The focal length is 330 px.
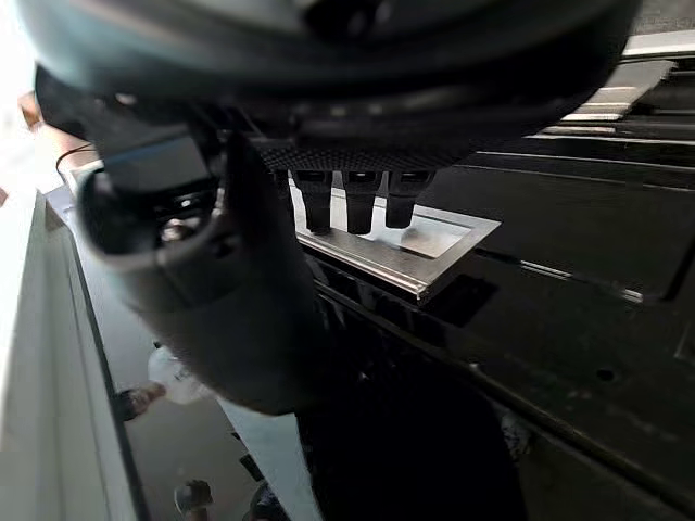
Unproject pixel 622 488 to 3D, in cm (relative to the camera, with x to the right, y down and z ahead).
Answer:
(6.1, 5.0, 7.1)

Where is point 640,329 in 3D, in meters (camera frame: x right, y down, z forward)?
(0.078, 0.018, 0.088)

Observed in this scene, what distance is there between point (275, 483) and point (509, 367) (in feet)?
0.258

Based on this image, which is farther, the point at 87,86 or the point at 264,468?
the point at 264,468

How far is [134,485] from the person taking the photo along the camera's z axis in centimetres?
11.8

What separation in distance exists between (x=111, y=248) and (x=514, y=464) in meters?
0.093

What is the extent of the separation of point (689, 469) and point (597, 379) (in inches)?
1.01

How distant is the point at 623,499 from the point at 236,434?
0.119 meters

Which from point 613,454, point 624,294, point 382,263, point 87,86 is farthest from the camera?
point 382,263

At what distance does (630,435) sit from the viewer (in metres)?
0.072

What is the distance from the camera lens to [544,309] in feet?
0.327

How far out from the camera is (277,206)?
0.206 feet

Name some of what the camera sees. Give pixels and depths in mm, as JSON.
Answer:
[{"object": "dishwasher door", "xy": [566, 250], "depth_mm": 118}]

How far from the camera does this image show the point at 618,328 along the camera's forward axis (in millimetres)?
90

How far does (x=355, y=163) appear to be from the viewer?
0.072m

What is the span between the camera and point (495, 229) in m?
0.135

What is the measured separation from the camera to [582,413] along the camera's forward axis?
0.248 ft

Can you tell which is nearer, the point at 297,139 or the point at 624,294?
the point at 297,139
